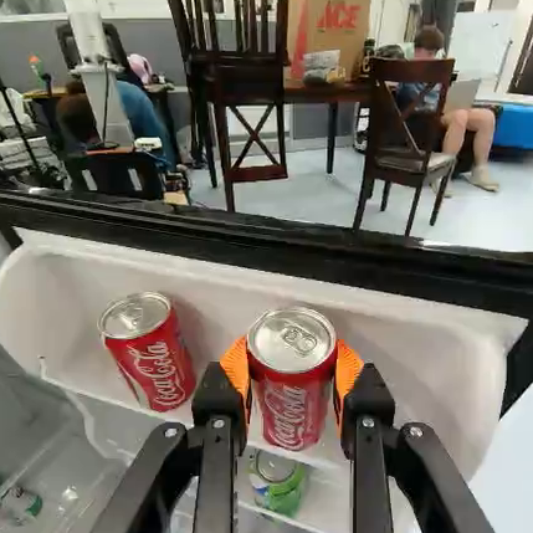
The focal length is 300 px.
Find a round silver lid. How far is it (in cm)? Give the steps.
Pixel: (282, 329)
Edges: (247, 339), (334, 339)
Span in pixels = 334 - 247 = 87 px
Real span ≈ 5.4 cm
Depth = focal length * real span / span in pixels = 300 * 5.4 / 87 = 18.6 cm
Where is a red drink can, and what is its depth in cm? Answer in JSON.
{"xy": [305, 346], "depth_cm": 18.4}
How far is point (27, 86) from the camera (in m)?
2.42
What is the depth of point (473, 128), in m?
2.58
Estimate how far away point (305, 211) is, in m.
2.22
